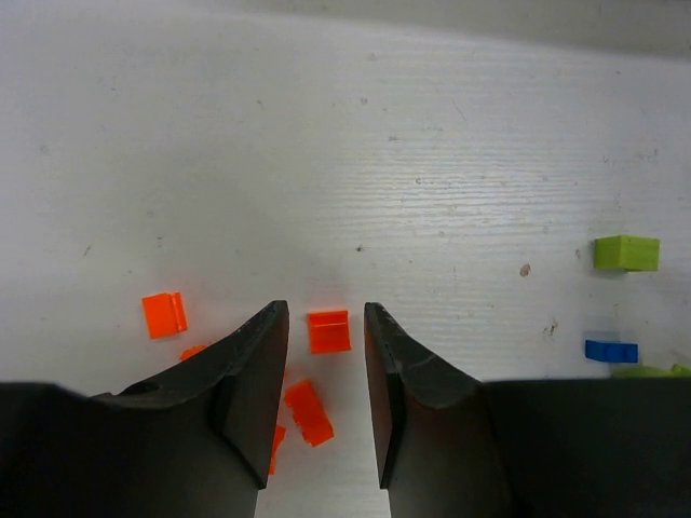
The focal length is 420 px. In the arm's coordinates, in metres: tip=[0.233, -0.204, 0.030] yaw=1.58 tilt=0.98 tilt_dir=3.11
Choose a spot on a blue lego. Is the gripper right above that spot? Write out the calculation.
Blue lego: at (600, 351)
Where the gripper would land: (330, 310)
Error right in the image ≈ 0.109 m
Error up in the image ≈ -0.017 m
Image right, in the arm's axes = (cos(yaw), sin(yaw)) = (cos(1.58), sin(1.58)) = (-0.009, 1.000)
Image up, in the arm's axes = (-sin(yaw), cos(yaw)) = (-1.000, -0.009)
Move = error right × image right + error up × image up = 0.109 × (-0.009, 1.000) + (-0.017) × (-1.000, -0.009) = (0.016, 0.109) m
Goal = tip + move = (0.233, -0.204) + (0.016, 0.109) = (0.249, -0.095) m
Distance to move = √(0.016² + 0.109²) = 0.110 m
Lined up (within 0.02 m)? 0.110 ≥ 0.02, so no
